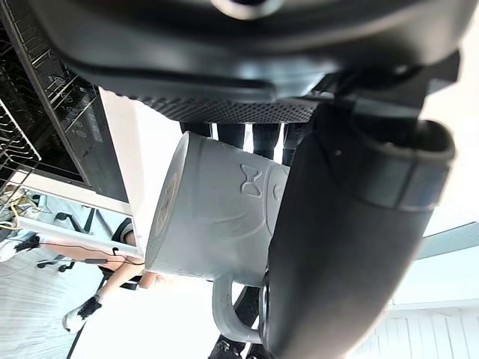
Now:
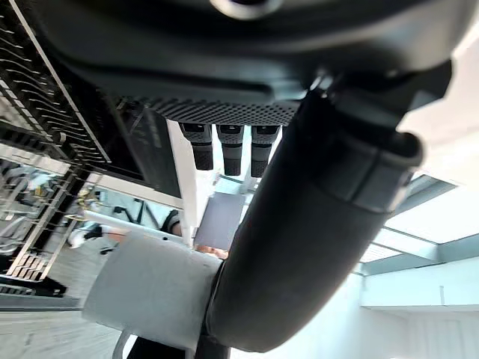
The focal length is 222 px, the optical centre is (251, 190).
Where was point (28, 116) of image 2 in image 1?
out of view
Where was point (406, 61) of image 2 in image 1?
on the gripper
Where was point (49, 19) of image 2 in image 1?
on the gripper
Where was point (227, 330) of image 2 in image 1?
on the gripper
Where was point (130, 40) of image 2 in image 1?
on the gripper
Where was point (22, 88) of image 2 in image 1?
out of view
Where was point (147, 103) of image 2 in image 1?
on the gripper
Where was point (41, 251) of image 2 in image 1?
out of view
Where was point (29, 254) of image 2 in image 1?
out of view
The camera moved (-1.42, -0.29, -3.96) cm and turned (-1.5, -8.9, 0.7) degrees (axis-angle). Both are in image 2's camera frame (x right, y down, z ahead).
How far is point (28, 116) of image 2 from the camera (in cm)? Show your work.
Same point in image 1: out of view, so can't triangulate
Estimated depth ≈ 46.8 cm
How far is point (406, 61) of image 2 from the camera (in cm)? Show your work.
Same point in image 1: it moves with the camera, so can't triangulate
Estimated depth ≈ 4.3 cm
